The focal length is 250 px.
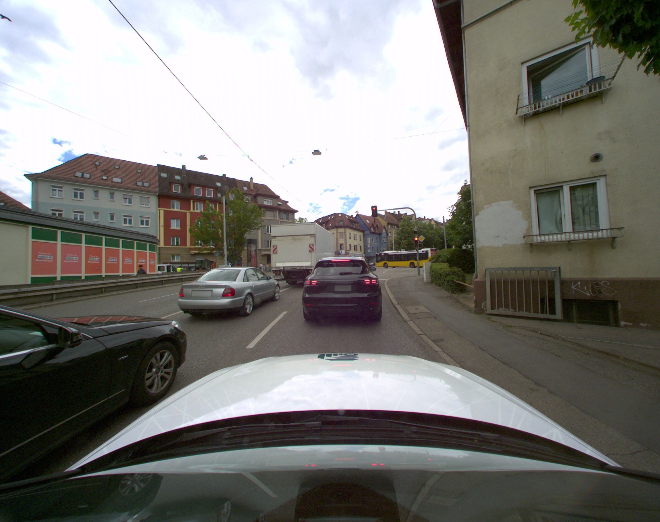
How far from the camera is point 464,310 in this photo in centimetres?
642

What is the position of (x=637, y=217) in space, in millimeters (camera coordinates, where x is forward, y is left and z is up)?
(4817, -5917, 804)

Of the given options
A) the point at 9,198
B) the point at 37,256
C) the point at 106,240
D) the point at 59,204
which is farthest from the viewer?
the point at 9,198

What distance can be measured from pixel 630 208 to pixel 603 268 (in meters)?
1.22

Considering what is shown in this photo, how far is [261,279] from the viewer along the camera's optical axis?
8.29 metres

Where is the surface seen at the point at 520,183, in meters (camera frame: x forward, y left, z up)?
(5.86, -4.42, 1.77)

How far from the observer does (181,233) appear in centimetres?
4486

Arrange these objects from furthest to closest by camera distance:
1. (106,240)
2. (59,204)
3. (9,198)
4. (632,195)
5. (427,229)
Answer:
(427,229), (9,198), (59,204), (106,240), (632,195)

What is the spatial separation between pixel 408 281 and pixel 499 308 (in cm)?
811

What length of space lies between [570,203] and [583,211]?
11.9 inches

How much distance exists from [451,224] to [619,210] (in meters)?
12.5

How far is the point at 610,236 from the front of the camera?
4894mm

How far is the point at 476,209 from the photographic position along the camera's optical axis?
20.9 feet

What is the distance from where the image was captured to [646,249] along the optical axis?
476 centimetres

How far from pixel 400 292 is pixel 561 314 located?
5.01 metres

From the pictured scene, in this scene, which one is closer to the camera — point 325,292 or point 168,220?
point 325,292

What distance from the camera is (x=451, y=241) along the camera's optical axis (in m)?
16.7

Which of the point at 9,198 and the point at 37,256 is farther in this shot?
the point at 9,198

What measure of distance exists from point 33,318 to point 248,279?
5620 millimetres

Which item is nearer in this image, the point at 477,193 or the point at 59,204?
the point at 477,193

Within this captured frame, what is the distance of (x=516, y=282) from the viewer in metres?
5.78

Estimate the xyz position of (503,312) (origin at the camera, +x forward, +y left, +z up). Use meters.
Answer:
(5.83, -3.99, -1.24)

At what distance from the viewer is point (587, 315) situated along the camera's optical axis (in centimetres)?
524
